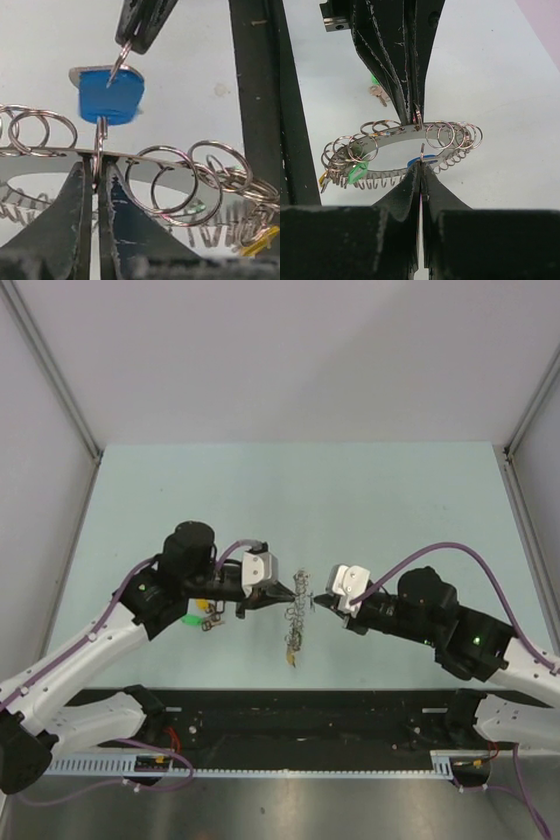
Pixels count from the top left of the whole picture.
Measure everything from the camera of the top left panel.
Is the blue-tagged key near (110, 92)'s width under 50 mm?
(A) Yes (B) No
(A) Yes
